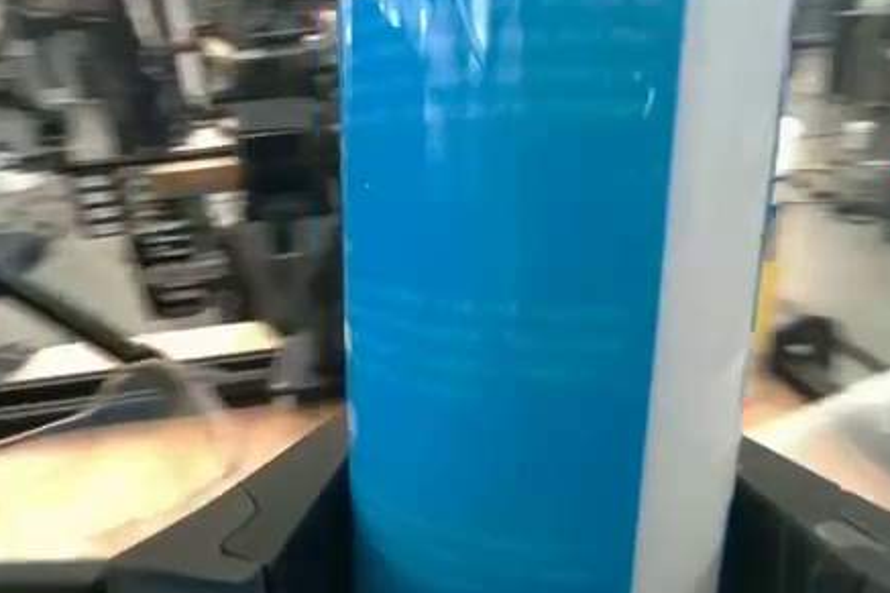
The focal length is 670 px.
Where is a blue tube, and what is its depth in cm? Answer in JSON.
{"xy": [512, 66], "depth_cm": 6.1}
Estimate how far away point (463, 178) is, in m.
0.06
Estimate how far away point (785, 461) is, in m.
0.09
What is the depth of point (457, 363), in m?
0.07
